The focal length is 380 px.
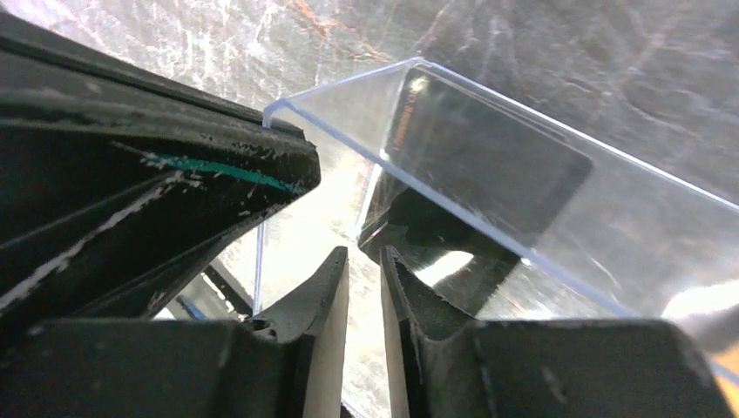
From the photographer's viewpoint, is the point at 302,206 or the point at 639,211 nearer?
the point at 639,211

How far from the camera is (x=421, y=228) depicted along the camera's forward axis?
156mm

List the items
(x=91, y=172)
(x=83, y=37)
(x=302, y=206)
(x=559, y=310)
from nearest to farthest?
(x=91, y=172) < (x=559, y=310) < (x=302, y=206) < (x=83, y=37)

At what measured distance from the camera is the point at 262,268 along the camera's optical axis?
246mm

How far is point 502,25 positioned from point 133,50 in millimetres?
211

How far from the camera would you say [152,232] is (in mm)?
73

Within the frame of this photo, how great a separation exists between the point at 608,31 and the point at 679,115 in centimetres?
2.8

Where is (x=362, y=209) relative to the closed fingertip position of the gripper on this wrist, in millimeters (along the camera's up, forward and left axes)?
(18, 22, 1)

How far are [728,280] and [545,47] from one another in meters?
0.08

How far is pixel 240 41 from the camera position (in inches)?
6.60

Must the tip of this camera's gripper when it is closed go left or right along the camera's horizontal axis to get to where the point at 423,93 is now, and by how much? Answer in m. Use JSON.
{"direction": "right", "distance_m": 0.020}

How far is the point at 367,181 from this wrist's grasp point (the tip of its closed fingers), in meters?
0.03

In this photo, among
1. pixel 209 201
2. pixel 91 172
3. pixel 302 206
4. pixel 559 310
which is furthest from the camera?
pixel 302 206

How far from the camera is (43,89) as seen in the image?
0.155ft

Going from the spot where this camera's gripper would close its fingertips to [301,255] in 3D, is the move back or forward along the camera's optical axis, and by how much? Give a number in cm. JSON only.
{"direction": "forward", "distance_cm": 6.5}

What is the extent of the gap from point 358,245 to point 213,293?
182mm

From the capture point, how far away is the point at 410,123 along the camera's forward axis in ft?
0.45

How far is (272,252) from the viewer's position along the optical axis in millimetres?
231

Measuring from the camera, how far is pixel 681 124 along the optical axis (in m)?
0.10

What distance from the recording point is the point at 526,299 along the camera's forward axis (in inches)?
5.65

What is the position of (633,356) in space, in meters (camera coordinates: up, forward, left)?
(-0.012, 0.031, -0.022)

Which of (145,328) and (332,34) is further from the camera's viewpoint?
(332,34)

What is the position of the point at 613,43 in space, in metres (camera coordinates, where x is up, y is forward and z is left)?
(0.043, 0.095, -0.063)

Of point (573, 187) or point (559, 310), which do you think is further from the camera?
point (559, 310)

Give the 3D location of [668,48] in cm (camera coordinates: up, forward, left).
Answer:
(3.9, 9.0, -7.3)
